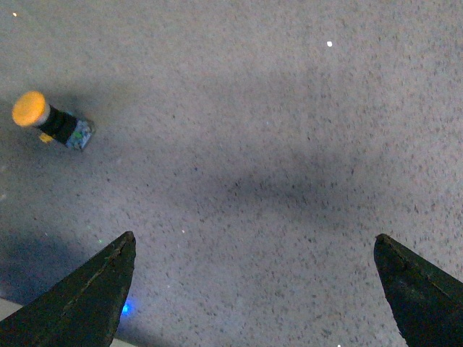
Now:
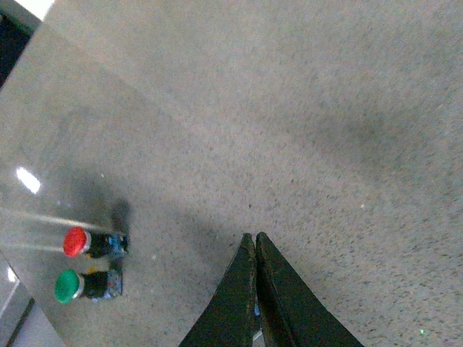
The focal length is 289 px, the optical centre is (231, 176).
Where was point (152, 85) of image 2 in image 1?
out of view
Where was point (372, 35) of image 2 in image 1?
out of view
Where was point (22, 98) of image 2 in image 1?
out of view
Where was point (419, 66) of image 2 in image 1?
out of view
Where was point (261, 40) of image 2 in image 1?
out of view
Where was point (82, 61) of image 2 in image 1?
out of view
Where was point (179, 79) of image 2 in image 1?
out of view
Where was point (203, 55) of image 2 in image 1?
out of view
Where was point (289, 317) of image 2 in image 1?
on the gripper
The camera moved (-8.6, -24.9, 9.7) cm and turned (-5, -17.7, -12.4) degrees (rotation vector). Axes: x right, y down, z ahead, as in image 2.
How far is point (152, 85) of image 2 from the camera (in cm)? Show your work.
In image 1: out of view, so can't triangulate
Estimated depth ≈ 48.5 cm
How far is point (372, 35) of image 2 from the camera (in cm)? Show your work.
In image 1: out of view, so can't triangulate
Estimated depth ≈ 33.0 cm
